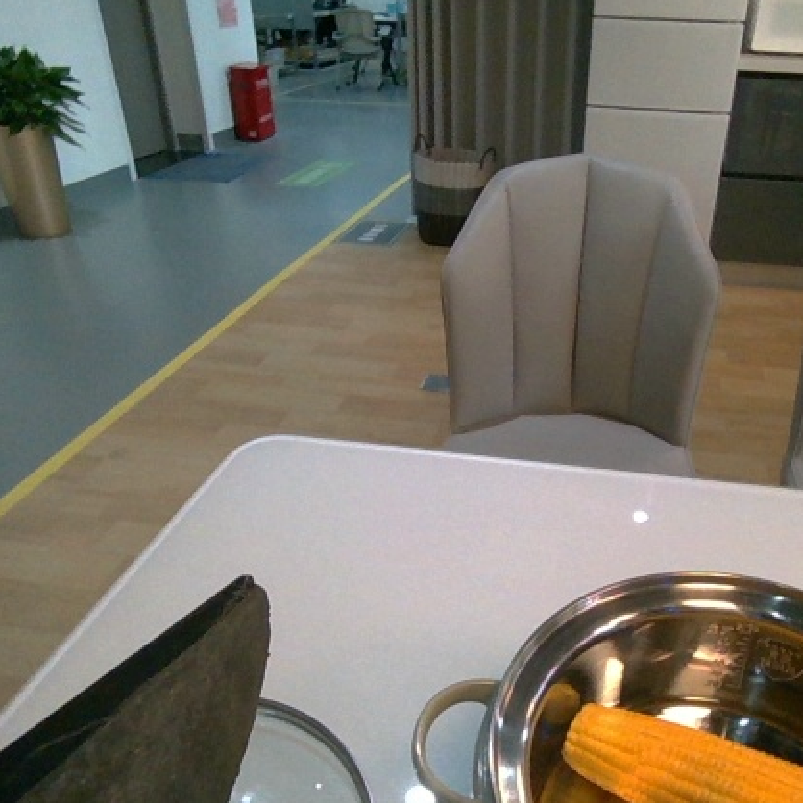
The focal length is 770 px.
how much the gripper must go left-right, up-down and front-back for touching the corn at (721, 794)?
a: 3.9 inches to the left; 10.9 inches up; 6.8 inches forward
b: 3.9 inches to the right; 10.9 inches up; 6.8 inches forward
c: 3.9 inches to the right; 10.9 inches down; 6.8 inches forward
d: 3.9 inches to the left; 10.9 inches down; 6.8 inches forward
Answer:
c
